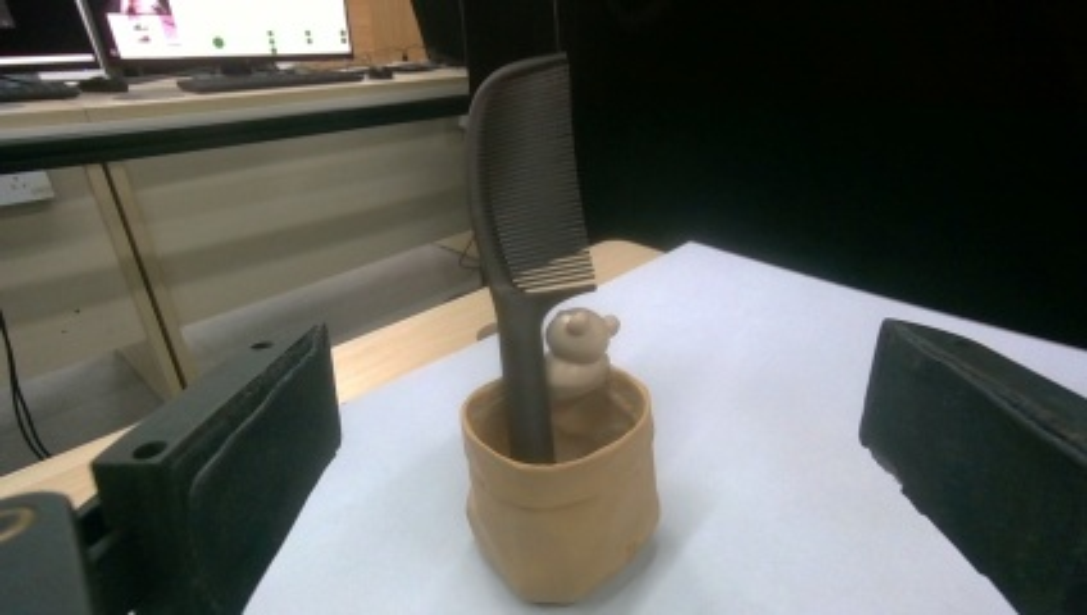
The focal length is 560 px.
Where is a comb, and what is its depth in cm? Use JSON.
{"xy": [521, 170], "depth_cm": 22.6}
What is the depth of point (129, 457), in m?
0.055
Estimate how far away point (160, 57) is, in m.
1.300
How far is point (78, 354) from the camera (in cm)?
112.3
